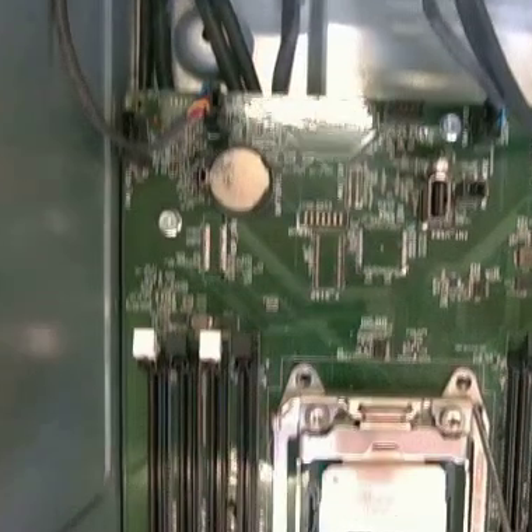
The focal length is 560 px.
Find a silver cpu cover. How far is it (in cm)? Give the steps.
Location: (380, 465)
Edge pixels: (273, 485), (488, 489)
Apparent size = sqrt((488 - 273)^2 + (489 - 485)^2) = 215 px
Actual size: about 7.6 cm
Distance from the camera = focal length * actual size / apparent size = 560 * 7.6 / 215 = 19.8 cm
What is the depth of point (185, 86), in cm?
20.1
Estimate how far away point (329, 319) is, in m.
0.192
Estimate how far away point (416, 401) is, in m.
0.191
